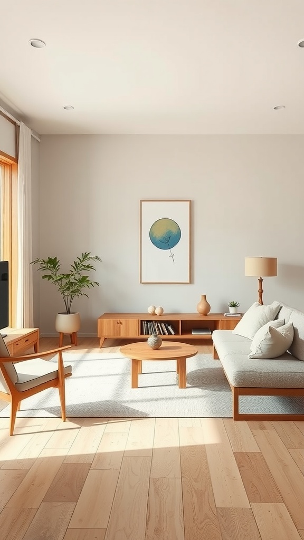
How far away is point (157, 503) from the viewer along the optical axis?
217 centimetres

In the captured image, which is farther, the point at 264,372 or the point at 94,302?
the point at 94,302

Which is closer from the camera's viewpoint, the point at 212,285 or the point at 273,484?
the point at 273,484

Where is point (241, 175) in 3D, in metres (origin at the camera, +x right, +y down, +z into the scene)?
(1.30, -1.37, 6.43)

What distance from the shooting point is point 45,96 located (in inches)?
195

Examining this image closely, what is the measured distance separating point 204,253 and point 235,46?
322 cm

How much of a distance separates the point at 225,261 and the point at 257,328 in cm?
217

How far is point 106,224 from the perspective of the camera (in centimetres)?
653

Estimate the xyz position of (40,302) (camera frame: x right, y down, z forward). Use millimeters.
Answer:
(-1656, 489, 6602)

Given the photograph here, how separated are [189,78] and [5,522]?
157 inches

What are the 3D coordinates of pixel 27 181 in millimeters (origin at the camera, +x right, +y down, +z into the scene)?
(-1627, -1152, 5801)

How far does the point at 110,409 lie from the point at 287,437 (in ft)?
4.42

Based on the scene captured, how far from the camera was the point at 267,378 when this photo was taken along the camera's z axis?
3.23 metres

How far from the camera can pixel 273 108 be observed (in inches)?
208

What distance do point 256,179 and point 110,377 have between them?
3.64 m

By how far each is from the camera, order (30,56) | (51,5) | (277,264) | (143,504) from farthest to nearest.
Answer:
1. (277,264)
2. (30,56)
3. (51,5)
4. (143,504)

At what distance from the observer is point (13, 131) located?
5.49m

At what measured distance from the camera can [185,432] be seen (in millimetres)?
3062

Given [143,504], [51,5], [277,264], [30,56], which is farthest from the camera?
[277,264]

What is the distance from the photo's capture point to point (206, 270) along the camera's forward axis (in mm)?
6473

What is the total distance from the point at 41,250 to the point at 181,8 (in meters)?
4.22

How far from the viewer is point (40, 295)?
21.6 feet
